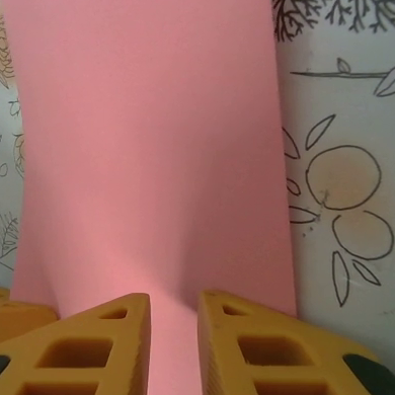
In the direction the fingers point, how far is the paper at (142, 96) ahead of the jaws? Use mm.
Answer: roughly 22 mm
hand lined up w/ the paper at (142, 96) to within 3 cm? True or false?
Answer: false
